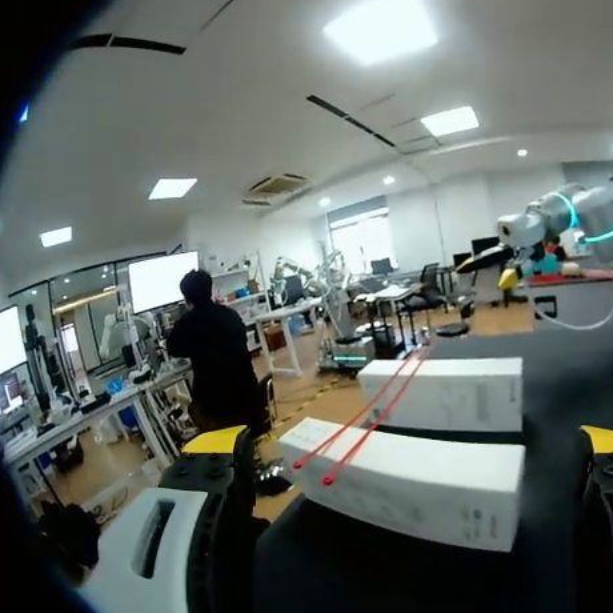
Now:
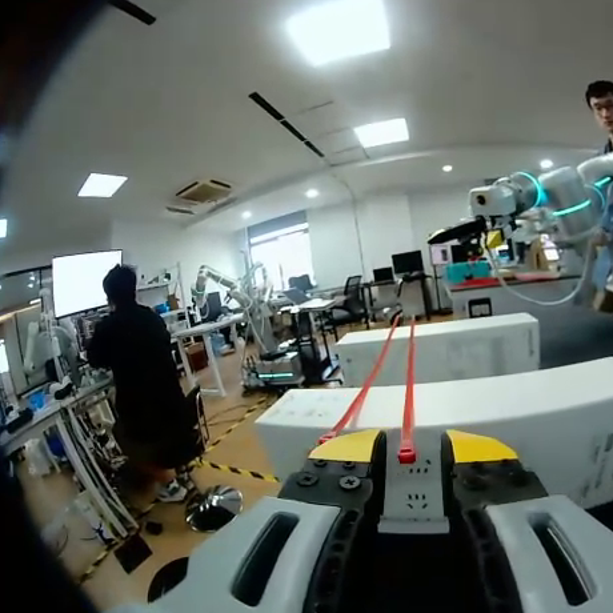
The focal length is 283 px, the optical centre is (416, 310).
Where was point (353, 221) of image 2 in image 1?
[433, 206]
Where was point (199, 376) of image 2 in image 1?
[276, 356]
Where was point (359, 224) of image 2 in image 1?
[438, 208]
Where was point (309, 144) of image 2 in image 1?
[379, 136]
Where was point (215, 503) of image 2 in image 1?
[275, 473]
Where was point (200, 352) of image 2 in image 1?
[279, 333]
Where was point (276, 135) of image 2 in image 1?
[342, 130]
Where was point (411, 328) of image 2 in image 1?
[418, 364]
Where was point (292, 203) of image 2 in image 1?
[369, 190]
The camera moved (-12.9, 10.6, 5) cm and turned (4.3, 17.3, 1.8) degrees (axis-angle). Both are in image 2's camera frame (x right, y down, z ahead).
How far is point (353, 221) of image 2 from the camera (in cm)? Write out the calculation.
Match in image 1: (433, 206)
Lens distortion: small
Corrected for the turn = (433, 206) rotated by (-4.3, -17.3, -1.8) degrees = (344, 228)
Parallax in x = 344 − 353 = -9 px, too small to triangulate
Estimated depth ≈ 523.8 cm
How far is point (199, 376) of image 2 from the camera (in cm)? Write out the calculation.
Match in image 1: (276, 356)
Lens distortion: too large to triangulate
Estimated depth ≈ 301.6 cm
